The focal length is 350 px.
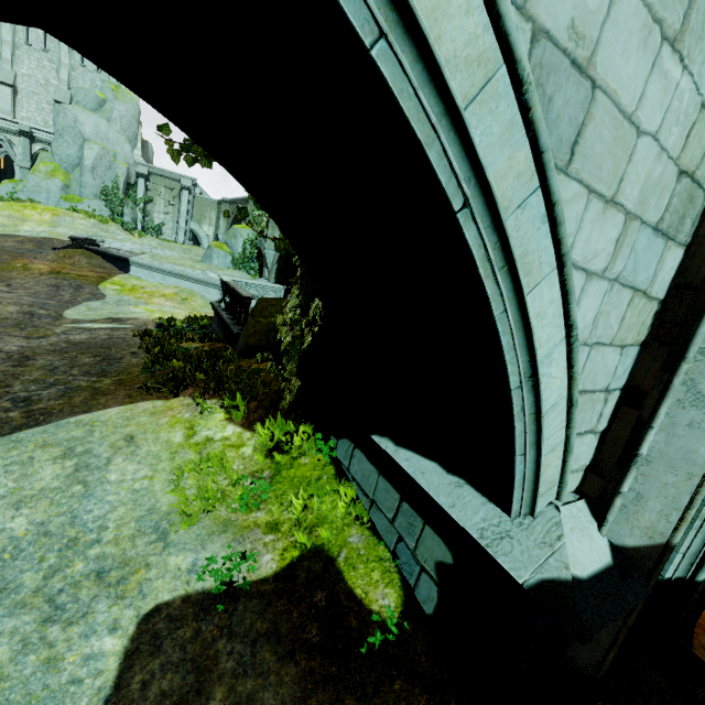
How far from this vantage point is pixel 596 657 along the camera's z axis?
3.44 metres

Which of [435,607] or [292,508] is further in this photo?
[292,508]

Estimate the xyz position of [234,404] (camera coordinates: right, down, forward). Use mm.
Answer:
(-2062, 911, 6137)

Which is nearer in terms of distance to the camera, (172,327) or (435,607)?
(435,607)

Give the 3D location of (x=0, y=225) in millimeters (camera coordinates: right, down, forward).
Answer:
(-21108, -7630, 21141)

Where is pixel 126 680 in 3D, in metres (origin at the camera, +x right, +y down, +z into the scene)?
(-1.95, 2.83, 3.04)

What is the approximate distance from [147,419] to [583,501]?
250 inches

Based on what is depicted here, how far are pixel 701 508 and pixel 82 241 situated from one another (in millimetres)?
24418

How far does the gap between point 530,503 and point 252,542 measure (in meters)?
3.23

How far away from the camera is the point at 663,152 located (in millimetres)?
2297

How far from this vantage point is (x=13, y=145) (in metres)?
26.8

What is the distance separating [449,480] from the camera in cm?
373

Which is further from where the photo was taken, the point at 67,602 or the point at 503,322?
the point at 67,602

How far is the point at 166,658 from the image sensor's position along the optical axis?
10.6ft

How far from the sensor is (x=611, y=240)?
92.1 inches

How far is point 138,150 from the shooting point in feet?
99.7

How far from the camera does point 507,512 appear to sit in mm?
3240

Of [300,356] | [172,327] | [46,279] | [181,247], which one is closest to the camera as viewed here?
[300,356]

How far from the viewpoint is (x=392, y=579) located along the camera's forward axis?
404 cm

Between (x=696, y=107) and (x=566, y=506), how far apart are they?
3.14m

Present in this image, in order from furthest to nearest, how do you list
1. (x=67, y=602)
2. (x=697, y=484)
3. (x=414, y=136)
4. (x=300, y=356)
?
(x=300, y=356) → (x=67, y=602) → (x=697, y=484) → (x=414, y=136)

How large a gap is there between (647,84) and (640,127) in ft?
0.70

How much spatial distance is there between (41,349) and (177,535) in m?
7.20
